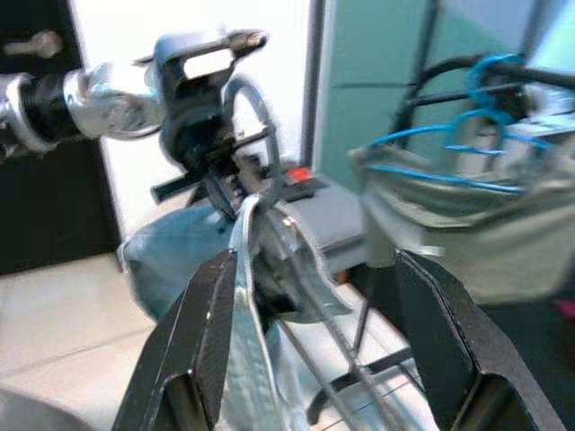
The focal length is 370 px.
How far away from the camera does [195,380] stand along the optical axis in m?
0.066

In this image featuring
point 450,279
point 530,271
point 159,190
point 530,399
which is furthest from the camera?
point 530,271

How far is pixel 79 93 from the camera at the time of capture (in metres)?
0.319

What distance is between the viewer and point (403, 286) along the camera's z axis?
0.103 m

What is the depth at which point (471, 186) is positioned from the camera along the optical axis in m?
0.530

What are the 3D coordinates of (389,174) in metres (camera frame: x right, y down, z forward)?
(0.161, -0.053, 0.569)

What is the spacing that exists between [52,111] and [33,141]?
0.039 m

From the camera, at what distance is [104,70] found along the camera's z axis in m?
0.312

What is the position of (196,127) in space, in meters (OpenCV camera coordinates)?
(-0.072, -0.064, 0.282)

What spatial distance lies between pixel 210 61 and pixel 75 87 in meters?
0.158

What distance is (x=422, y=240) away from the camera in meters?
0.577

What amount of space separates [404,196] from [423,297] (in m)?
0.516

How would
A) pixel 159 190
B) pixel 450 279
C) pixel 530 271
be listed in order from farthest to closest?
pixel 530 271, pixel 159 190, pixel 450 279

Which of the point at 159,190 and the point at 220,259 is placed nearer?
the point at 220,259

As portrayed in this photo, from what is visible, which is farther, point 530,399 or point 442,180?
point 442,180

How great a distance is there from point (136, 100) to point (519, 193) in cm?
51.2

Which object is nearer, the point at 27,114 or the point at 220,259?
the point at 220,259

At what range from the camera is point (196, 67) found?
0.789 feet

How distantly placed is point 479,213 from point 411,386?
0.658 m

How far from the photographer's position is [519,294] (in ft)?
1.776

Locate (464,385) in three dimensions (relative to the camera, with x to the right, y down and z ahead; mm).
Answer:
(34, 35, 69)

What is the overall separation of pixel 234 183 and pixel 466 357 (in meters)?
0.238

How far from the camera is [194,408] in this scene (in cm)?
6.6
